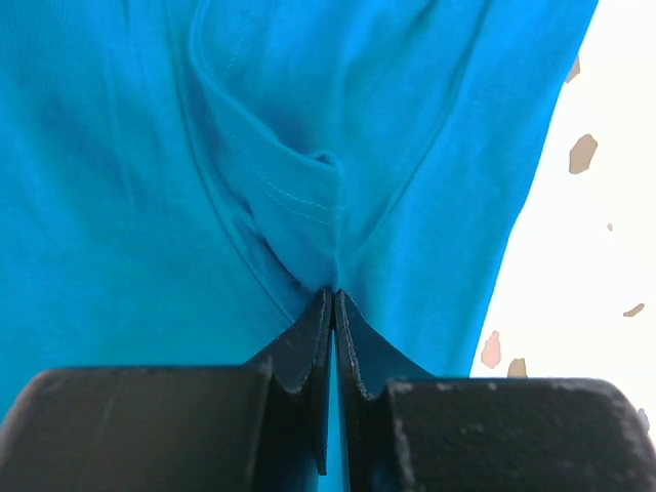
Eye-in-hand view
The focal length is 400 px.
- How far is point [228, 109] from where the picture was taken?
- Its depth is about 0.156 m.
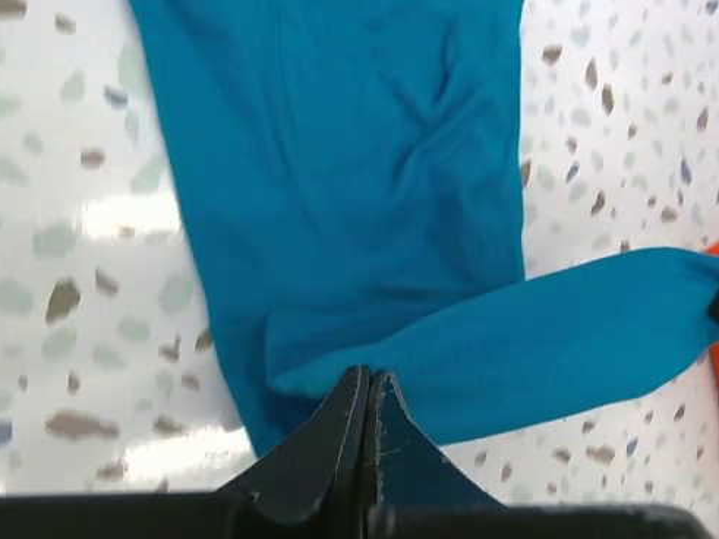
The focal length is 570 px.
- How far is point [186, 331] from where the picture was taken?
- Its depth is about 0.295 m.
